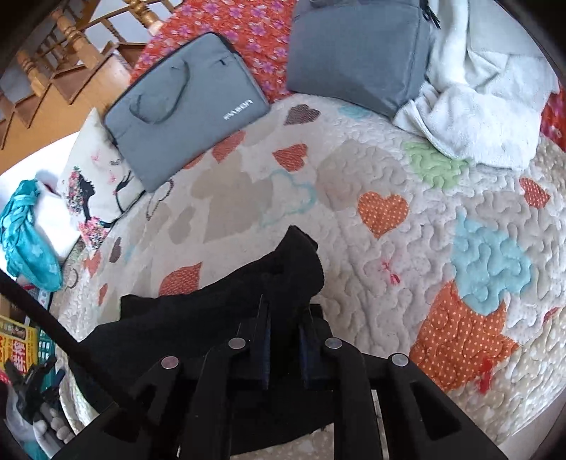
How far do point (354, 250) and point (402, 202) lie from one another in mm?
73

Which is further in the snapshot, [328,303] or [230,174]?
[230,174]

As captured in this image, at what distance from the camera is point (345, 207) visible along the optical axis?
0.736 feet

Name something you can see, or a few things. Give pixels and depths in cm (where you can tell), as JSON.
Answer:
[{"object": "bed", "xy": [406, 268], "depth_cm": 15.9}, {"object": "pillow", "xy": [92, 184]}, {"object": "black pants", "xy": [198, 325], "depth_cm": 18.7}, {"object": "white blanket", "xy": [477, 117]}]

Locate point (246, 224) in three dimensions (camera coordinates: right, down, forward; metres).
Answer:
(-0.042, -0.024, 0.273)

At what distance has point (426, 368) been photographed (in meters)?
0.112

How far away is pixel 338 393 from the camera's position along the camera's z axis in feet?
0.181

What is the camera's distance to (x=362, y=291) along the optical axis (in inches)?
6.67

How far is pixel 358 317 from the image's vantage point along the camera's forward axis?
160mm

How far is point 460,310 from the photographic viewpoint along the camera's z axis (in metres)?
0.116

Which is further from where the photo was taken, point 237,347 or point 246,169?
point 246,169

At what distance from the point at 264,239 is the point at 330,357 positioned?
18.4cm

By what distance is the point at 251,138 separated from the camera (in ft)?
1.244

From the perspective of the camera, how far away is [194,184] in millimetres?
387

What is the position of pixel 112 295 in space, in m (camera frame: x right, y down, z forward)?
(-0.375, 0.117, 0.374)

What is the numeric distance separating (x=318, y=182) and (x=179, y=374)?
0.813 feet

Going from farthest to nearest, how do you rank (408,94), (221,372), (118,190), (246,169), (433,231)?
(118,190) → (246,169) → (408,94) → (433,231) → (221,372)

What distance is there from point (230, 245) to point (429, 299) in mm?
222
